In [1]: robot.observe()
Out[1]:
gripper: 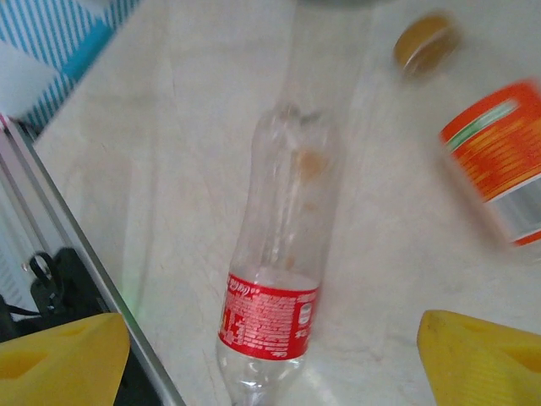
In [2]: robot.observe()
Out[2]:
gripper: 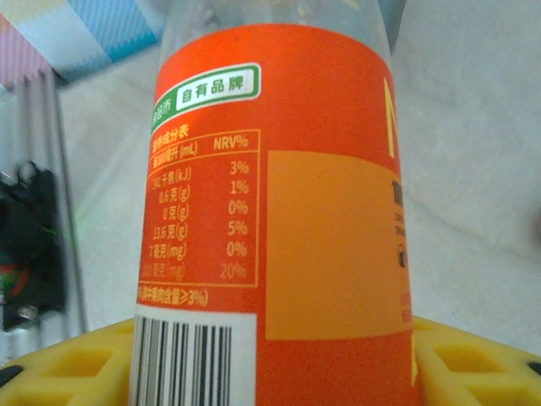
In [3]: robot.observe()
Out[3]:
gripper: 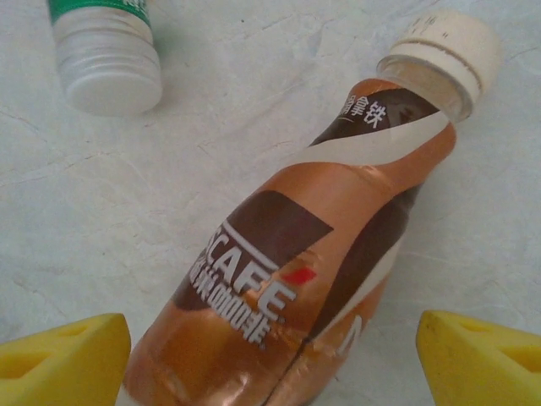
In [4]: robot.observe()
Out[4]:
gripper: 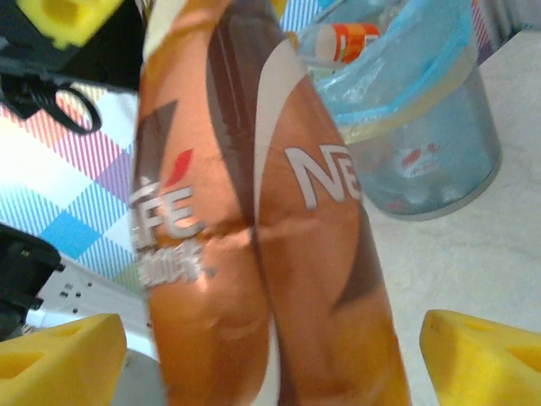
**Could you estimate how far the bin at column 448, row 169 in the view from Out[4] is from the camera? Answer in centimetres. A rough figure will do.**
It's 44 cm away.

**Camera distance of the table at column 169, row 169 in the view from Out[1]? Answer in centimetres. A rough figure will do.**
The camera is 32 cm from the table at column 169, row 169 in the view from Out[1].

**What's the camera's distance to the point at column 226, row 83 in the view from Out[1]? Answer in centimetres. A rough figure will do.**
Roughly 31 cm.

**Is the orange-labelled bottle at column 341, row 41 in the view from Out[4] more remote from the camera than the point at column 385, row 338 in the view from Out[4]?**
yes

